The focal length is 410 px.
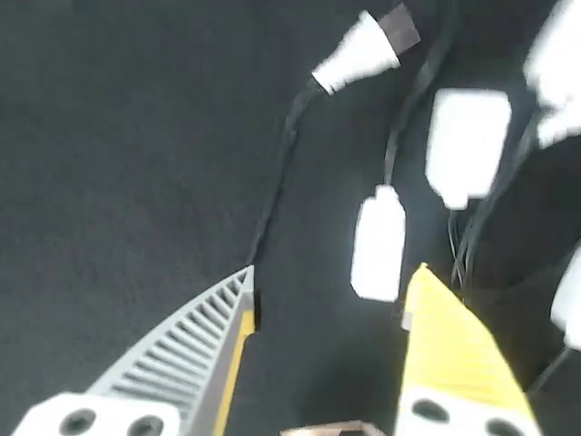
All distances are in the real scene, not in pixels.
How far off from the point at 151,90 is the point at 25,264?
126 millimetres

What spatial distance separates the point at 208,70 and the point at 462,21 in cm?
13.0

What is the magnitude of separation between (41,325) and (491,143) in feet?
0.887

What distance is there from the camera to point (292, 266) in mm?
236

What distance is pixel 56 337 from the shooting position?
0.826 ft

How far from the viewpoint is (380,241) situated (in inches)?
9.02

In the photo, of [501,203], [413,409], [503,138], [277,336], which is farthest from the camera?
[277,336]

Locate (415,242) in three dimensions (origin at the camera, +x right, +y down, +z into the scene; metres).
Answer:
(0.075, 0.016, 0.230)

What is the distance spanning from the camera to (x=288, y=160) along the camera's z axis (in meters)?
0.223

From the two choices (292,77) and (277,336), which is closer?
(292,77)

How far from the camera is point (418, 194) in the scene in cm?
22.4

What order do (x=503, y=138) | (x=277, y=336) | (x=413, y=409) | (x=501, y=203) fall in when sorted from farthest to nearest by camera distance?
(x=277, y=336) > (x=501, y=203) > (x=503, y=138) > (x=413, y=409)

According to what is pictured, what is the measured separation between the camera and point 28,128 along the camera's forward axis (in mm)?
224

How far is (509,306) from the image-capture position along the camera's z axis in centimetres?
23.8

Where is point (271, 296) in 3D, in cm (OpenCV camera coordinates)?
(-0.5, 4.9, 24.1)

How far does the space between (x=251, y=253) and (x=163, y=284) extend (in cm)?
5.5

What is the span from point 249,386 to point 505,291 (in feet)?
0.527

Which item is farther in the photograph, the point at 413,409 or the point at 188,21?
the point at 188,21

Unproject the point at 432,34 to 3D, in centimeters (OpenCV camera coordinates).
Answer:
(7.6, -8.9, 20.7)

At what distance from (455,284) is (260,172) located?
0.418 ft

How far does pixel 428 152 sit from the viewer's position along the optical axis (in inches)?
8.63

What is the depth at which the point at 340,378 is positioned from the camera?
9.89 inches
